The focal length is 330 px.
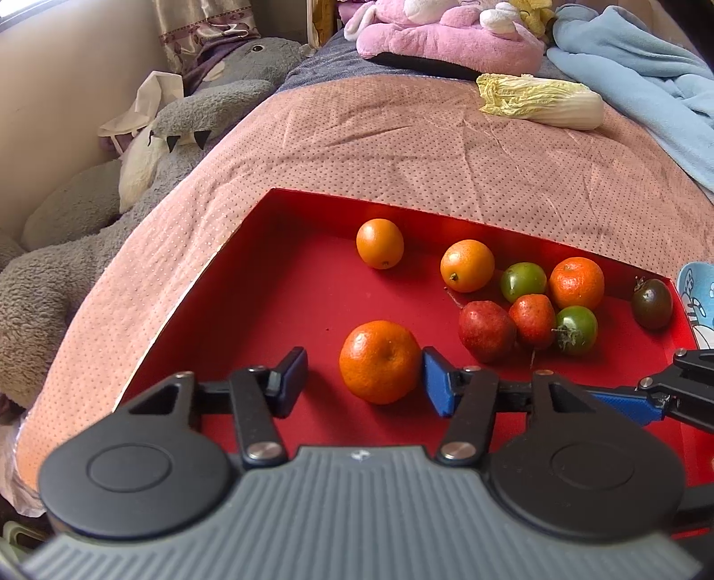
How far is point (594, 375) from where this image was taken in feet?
0.544

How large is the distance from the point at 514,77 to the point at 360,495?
1.755 feet

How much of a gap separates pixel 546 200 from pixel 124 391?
0.358 m

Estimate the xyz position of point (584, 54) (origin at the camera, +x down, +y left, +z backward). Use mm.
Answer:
(-596, -603, -591)

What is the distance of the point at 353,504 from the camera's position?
44 millimetres

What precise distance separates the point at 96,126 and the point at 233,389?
1275 mm

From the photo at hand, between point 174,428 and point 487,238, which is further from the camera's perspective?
point 487,238

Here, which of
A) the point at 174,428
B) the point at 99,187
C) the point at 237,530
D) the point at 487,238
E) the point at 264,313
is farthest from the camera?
the point at 99,187

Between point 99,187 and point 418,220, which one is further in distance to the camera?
point 99,187

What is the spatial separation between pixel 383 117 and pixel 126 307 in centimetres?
34.8

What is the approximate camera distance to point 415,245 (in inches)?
8.95

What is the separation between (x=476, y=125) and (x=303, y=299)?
1.075 feet

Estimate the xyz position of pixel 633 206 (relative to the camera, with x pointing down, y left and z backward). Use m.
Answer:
(-0.078, -0.311, -0.278)

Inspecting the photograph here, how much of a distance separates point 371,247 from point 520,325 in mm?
101

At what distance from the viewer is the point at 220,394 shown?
0.094m

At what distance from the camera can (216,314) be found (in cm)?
18.2

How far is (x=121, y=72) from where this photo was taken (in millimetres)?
822

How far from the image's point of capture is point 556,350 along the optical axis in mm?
178

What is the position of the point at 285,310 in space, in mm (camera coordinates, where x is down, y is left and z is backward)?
(21, 45, -194)

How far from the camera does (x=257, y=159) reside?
12.26 inches

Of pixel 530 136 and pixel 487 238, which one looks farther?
pixel 530 136

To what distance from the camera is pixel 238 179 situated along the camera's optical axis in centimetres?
29.4

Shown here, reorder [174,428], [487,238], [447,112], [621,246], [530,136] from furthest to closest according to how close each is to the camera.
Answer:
[447,112]
[530,136]
[621,246]
[487,238]
[174,428]
